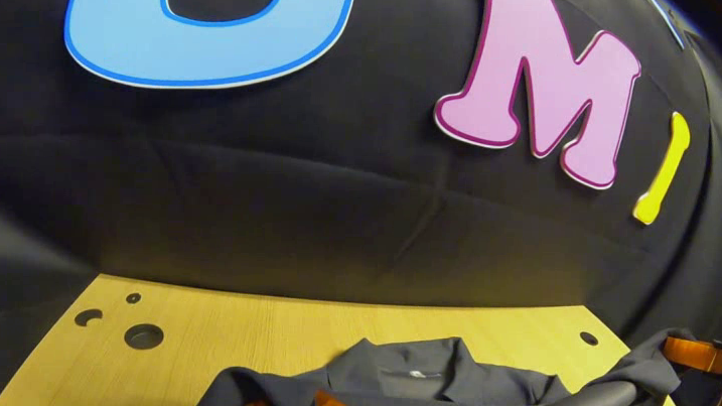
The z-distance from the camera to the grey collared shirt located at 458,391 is 33 cm.
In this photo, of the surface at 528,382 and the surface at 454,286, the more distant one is the surface at 454,286.
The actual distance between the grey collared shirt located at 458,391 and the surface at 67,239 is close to 58 cm.
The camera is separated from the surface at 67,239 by 31 cm.
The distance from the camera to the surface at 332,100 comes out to 31 cm.
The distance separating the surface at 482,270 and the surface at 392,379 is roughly 24 cm.
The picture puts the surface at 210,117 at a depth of 29 cm.
